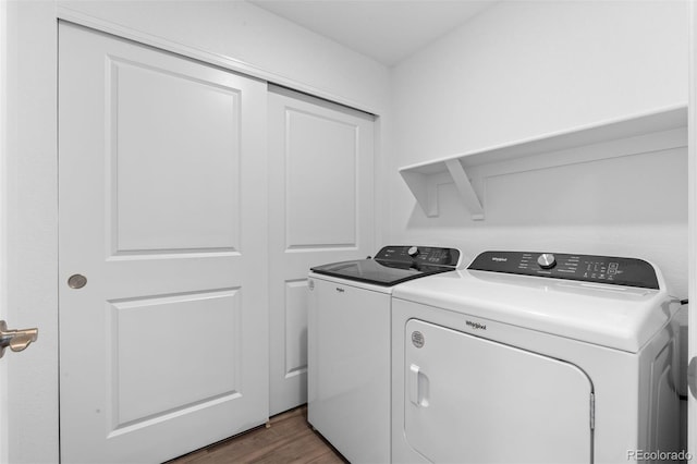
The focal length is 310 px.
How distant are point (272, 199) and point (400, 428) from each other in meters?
1.34

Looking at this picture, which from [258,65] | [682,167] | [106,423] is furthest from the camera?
[258,65]

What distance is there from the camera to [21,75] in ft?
3.90

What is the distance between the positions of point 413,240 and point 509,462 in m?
1.43

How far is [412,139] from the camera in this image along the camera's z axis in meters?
2.22

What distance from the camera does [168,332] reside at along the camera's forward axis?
60.1 inches

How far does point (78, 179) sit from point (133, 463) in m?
1.32

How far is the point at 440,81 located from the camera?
202 centimetres

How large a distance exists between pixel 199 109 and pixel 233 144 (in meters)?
0.23

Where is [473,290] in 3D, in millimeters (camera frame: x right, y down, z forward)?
(444, 207, 1100)

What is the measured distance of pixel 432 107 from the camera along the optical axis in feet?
6.79

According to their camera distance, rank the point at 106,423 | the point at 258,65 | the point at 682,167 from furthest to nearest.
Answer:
the point at 258,65
the point at 106,423
the point at 682,167

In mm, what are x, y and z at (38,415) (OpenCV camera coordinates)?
(-1246, 738, 1242)

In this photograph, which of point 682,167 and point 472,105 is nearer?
point 682,167

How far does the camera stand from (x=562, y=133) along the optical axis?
1.24 m

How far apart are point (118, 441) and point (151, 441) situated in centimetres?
14

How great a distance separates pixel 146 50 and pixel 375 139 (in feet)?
4.84

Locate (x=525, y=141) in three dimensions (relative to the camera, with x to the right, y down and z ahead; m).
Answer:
(0.77, -0.39, 1.34)

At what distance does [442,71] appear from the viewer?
2006 millimetres

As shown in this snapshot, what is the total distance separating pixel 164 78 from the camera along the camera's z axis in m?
1.51

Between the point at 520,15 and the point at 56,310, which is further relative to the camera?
the point at 520,15

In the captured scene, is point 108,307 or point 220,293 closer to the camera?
point 108,307

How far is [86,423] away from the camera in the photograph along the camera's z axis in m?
1.35
